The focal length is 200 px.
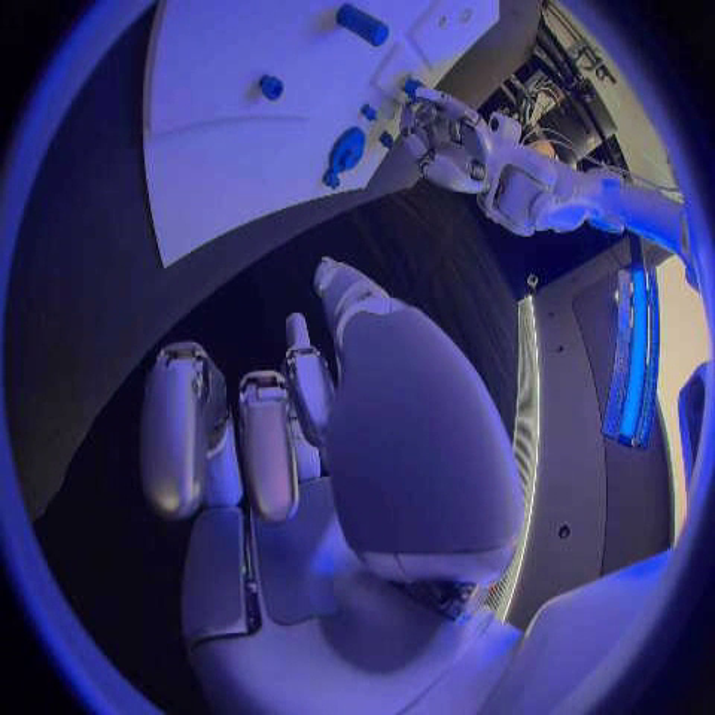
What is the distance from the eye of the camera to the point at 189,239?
148 mm

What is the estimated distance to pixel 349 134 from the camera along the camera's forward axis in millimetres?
201

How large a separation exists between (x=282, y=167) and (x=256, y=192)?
0.036 metres

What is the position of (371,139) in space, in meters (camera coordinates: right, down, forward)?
(0.031, -0.280, 0.249)

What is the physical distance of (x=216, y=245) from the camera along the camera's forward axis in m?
0.200

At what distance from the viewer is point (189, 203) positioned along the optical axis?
0.120m

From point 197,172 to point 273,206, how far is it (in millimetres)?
126

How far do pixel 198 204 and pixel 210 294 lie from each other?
0.153 metres

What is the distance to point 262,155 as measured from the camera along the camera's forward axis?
0.145 metres

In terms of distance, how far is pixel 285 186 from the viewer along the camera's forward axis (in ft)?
0.686

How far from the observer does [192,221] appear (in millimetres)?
136

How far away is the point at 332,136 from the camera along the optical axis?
0.628 feet

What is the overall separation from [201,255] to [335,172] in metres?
0.203

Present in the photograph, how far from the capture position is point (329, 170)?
0.243 meters

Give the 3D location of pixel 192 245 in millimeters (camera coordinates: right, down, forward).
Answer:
(-164, -93, 156)

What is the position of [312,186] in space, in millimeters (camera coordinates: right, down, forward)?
(-59, -201, 252)
